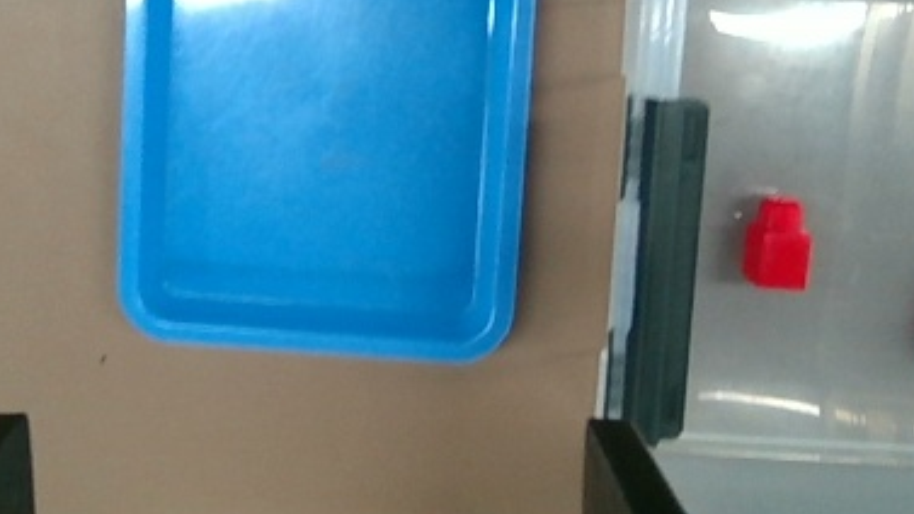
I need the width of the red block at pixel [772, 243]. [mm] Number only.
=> 43
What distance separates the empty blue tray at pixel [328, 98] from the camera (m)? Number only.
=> 0.640
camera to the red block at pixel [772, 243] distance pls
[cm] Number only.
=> 60.1
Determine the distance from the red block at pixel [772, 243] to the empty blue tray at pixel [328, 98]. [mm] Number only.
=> 304
